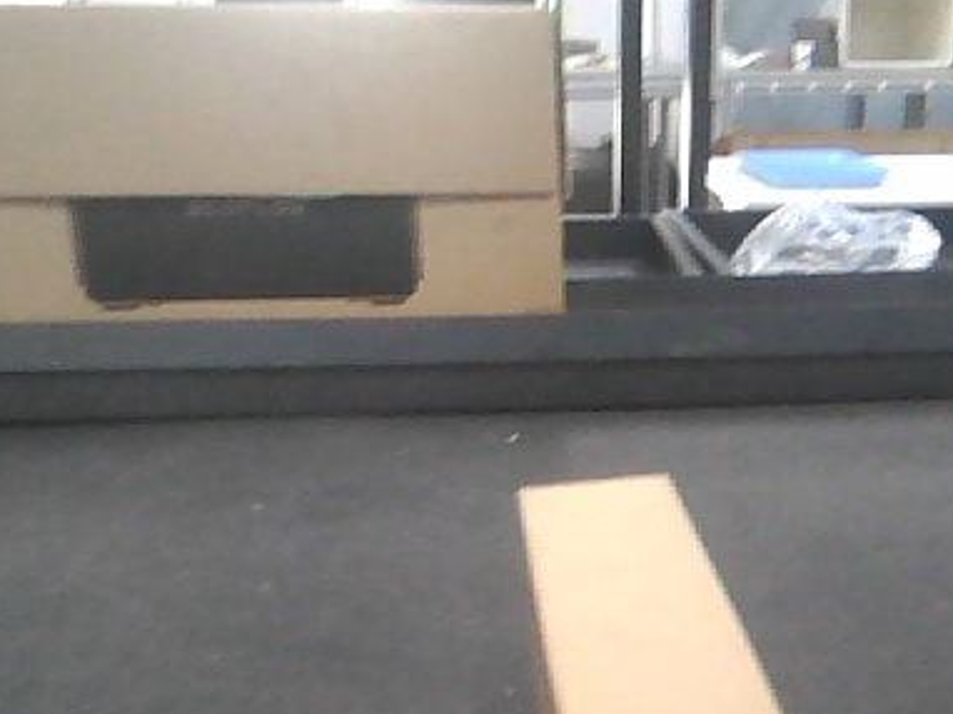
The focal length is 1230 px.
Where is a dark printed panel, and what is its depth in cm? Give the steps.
Location: (248, 250)
Endpoints: (78, 250), (417, 250)
Size in the image = 417 - 78 = 339 px
Actual size ≈ 24.2 cm
Depth = focal length · actual size / size in the image = 1230 · 24.2 / 339 = 87.8 cm
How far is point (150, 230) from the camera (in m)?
0.894
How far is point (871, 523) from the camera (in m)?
0.754
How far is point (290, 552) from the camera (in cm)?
71.5
